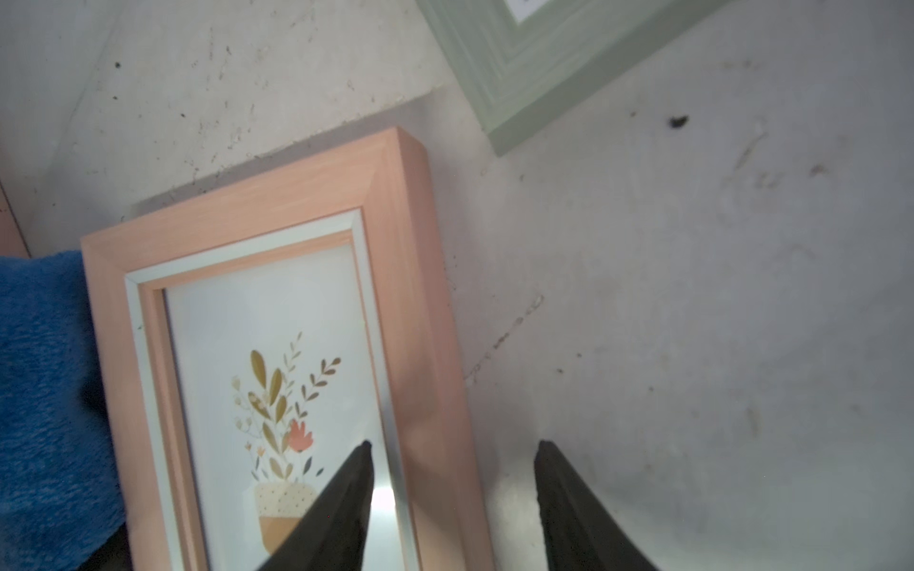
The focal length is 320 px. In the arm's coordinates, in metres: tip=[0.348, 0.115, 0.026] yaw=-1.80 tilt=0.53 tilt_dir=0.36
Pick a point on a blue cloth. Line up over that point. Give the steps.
Blue cloth: at (71, 448)
Spot straight below the gripper: (453, 464)
Offset right in the picture ≈ -0.148 m
Offset up in the picture ≈ -0.011 m (measured parallel to the ground, though from here the point appears above the landing spot)
Picture right, in the arm's axes = (cos(yaw), sin(yaw)) = (cos(-1.80), sin(-1.80)) = (-0.227, -0.974)
Picture up, in the arm's axes = (-sin(yaw), cos(yaw)) = (0.974, -0.227)
Move = offset right × picture right + offset up × picture up = -0.148 × (-0.227, -0.974) + (-0.011) × (0.974, -0.227) = (0.023, 0.147) m
Goal = tip + move = (0.348, 0.115) + (0.023, 0.147) = (0.371, 0.262) m
Length of the move = √(0.023² + 0.147²) = 0.149 m
Lined up to begin with (within 0.02 m)? 0.149 ≥ 0.02, so no
